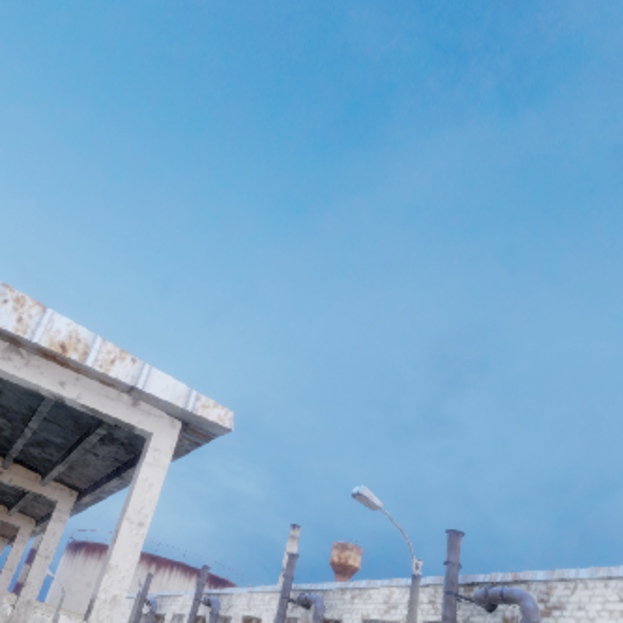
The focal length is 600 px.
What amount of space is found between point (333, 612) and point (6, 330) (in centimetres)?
2989

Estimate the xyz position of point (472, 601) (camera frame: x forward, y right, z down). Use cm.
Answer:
(2511, 669, 1242)

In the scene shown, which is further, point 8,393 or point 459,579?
point 459,579

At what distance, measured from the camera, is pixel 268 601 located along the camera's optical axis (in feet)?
125

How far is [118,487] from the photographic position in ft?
43.2

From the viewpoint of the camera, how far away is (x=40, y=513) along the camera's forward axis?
701 inches

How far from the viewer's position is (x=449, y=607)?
24.4 metres

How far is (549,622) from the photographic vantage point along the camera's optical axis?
22014 millimetres

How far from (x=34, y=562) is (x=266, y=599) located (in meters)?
28.9

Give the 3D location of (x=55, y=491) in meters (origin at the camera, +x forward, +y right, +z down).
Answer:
(13.86, -6.38, 4.50)

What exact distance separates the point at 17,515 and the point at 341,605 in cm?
2005

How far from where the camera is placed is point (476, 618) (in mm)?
24580

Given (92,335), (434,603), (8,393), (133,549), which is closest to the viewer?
(133,549)

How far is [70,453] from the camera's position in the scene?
11212 mm

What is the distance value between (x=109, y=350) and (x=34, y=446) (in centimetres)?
551

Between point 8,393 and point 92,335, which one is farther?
point 8,393

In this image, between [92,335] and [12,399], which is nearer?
[92,335]

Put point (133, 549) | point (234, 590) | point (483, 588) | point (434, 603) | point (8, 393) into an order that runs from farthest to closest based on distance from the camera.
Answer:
point (234, 590)
point (434, 603)
point (483, 588)
point (8, 393)
point (133, 549)

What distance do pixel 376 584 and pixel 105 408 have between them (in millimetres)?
25765

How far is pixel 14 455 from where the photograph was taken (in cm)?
1230

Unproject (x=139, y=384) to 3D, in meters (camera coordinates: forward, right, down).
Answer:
(8.49, -2.55, 1.11)

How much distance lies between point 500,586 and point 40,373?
22.5 metres

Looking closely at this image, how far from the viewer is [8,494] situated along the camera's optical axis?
16.9 metres
